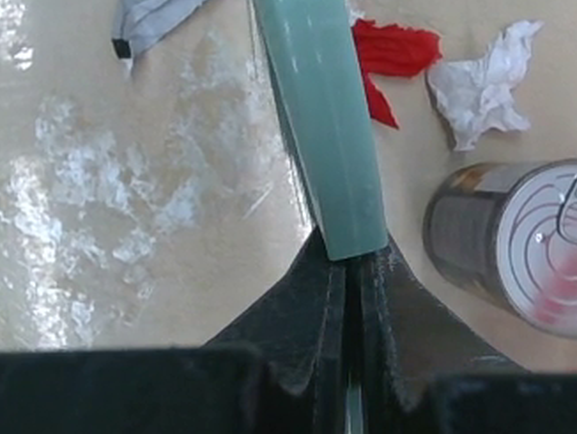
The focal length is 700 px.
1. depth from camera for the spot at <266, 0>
Estimated at 0.097 metres.
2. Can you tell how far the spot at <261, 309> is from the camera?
About 0.097 metres from the camera.
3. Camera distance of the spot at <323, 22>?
Roughly 0.096 metres.
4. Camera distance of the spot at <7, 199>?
Its depth is about 0.369 metres.
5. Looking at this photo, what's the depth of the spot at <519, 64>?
The spot at <519, 64> sits about 0.373 metres away.
